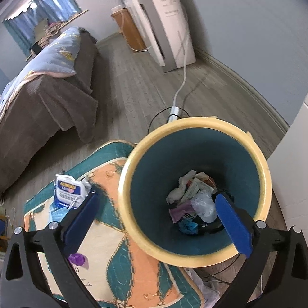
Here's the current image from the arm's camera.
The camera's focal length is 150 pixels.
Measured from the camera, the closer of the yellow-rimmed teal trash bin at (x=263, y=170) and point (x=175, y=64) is the yellow-rimmed teal trash bin at (x=263, y=170).
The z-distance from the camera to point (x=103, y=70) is 1212 millimetres.
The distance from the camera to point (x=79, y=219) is 75 millimetres.
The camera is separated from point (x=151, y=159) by 298 millimetres.
